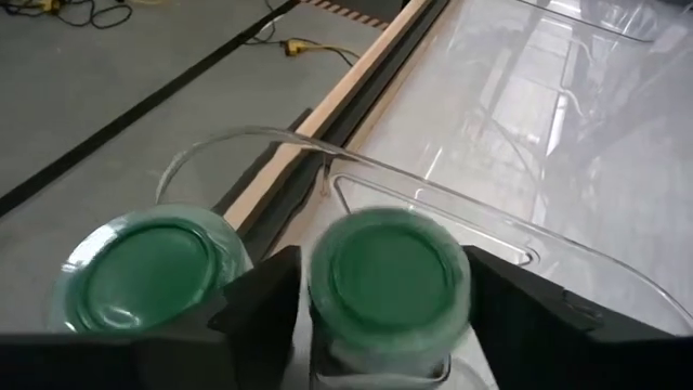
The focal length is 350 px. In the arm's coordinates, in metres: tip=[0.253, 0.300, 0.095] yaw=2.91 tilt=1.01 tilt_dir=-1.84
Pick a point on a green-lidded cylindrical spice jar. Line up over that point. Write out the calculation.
Green-lidded cylindrical spice jar: at (391, 275)
Where the gripper would land: (381, 259)
Offset right in the image: about -0.001 m
Offset up in the image: about -0.015 m
Image right, in the arm's axes = (cos(yaw), sin(yaw)) = (cos(2.91), sin(2.91)) = (-0.973, 0.230)
Image up, in the arm's axes = (-sin(yaw), cos(yaw)) = (-0.230, -0.973)
Move = offset right * image right + offset up * image up = -0.001 * (-0.973, 0.230) + (-0.015) * (-0.230, -0.973) = (0.004, 0.014) m
New position = tip + move = (0.253, 0.300) + (0.004, 0.014) = (0.257, 0.314) m
Distance to move = sqrt(0.004^2 + 0.014^2) = 0.015 m
Lined up to begin with (within 0.02 m)? 0.015 < 0.02, so yes
